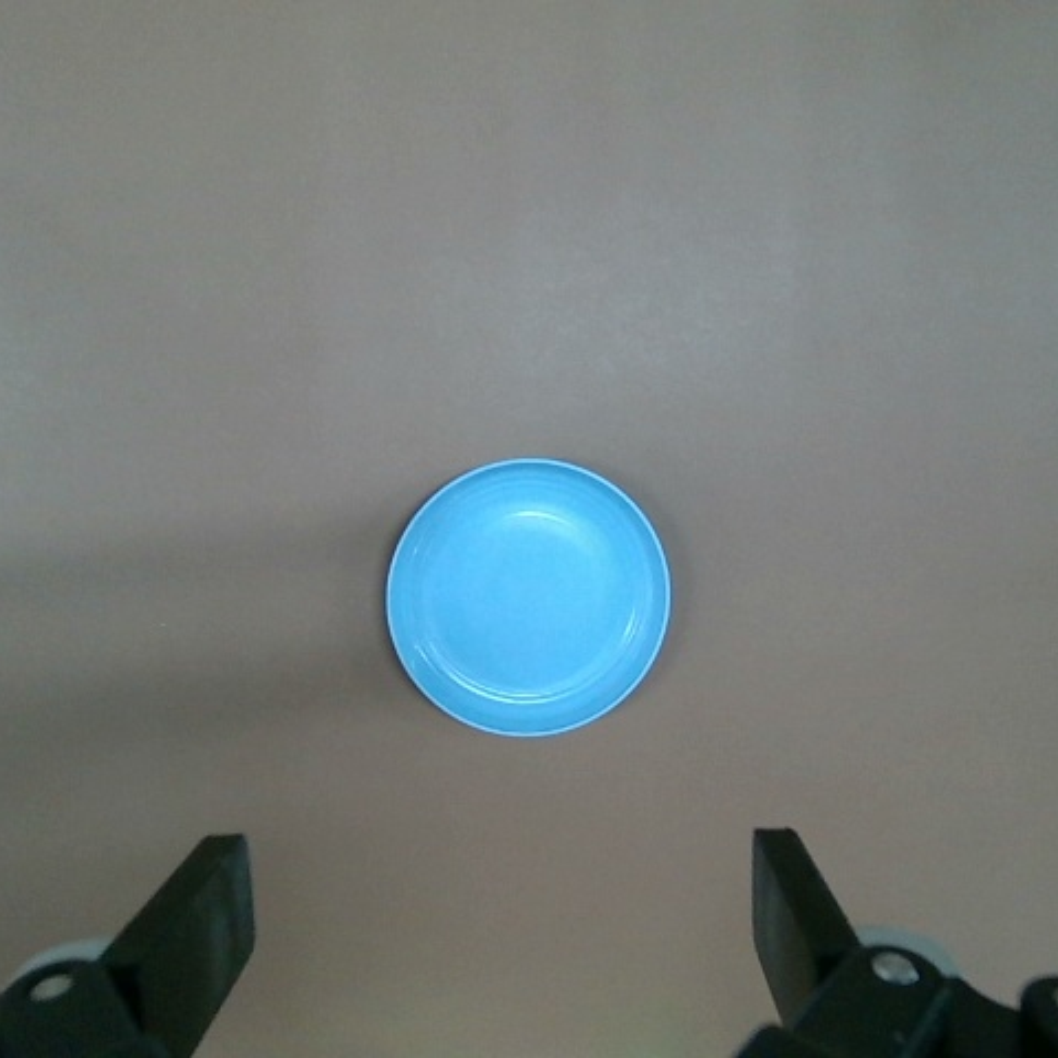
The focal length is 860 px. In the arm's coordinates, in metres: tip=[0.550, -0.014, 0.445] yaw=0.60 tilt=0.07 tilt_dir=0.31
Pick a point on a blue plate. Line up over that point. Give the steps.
Blue plate: pixel (527, 574)
Going straight down, the gripper lands at: (495, 532)
Offset right in the picture ≈ 0.023 m
Offset up in the picture ≈ -0.030 m
Picture right, in the arm's axes = (cos(yaw), sin(yaw)) = (cos(0.60), sin(0.60)) = (0.825, 0.565)
Picture up, in the arm's axes = (-sin(yaw), cos(yaw)) = (-0.565, 0.825)
Move = offset right × picture right + offset up × picture up = 0.023 × (0.825, 0.565) + (-0.030) × (-0.565, 0.825) = (0.036, -0.012) m
New position = tip + move = (0.550, -0.014) + (0.036, -0.012) = (0.586, -0.026) m
Distance to move = √(0.036² + (-0.012)²) = 0.038 m
Lined up already (within 0.02 m)? 0.038 ≥ 0.02, so no
